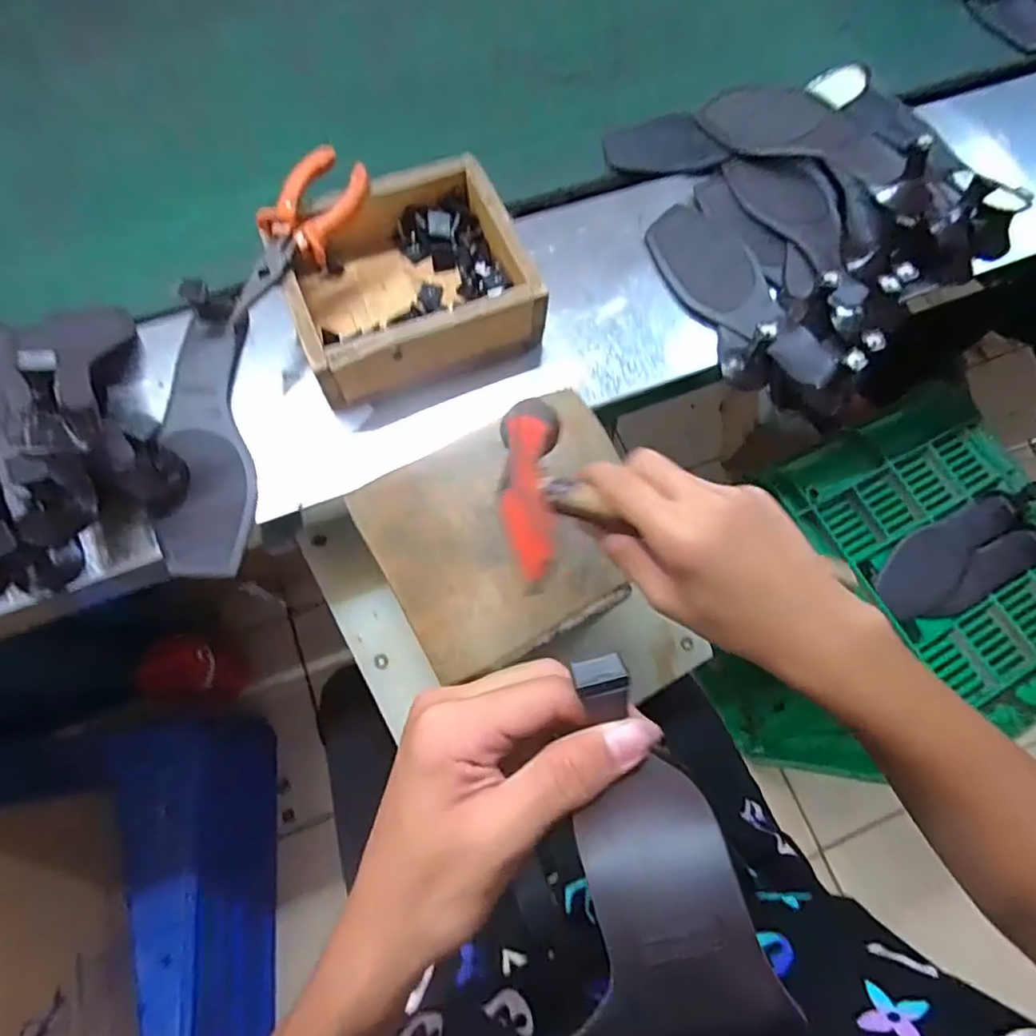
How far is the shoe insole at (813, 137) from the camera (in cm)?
55.1
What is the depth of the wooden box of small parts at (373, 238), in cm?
47.7
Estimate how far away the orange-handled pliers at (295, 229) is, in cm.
43.4
